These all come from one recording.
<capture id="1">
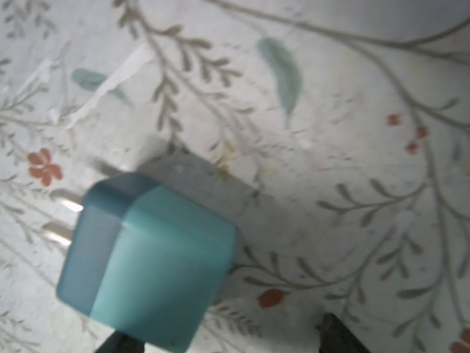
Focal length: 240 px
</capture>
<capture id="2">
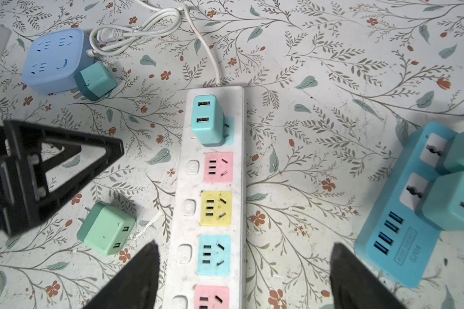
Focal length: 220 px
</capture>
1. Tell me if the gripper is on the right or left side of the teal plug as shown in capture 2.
left
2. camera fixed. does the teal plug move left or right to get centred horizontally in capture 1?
right
